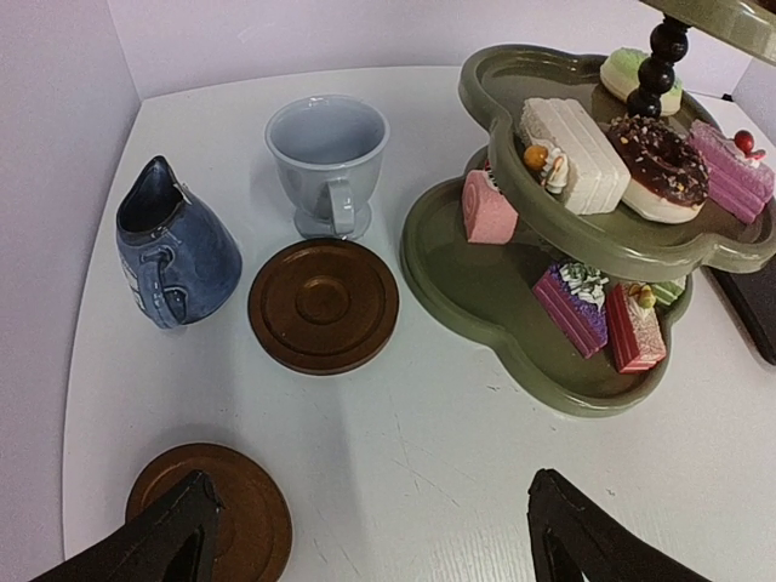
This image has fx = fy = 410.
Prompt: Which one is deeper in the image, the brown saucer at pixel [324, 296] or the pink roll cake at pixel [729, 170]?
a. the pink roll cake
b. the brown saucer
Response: b. the brown saucer

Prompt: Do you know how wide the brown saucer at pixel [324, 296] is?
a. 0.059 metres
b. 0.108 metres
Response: b. 0.108 metres

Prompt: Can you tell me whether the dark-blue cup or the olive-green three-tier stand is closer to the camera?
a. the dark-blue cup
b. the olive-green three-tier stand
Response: a. the dark-blue cup

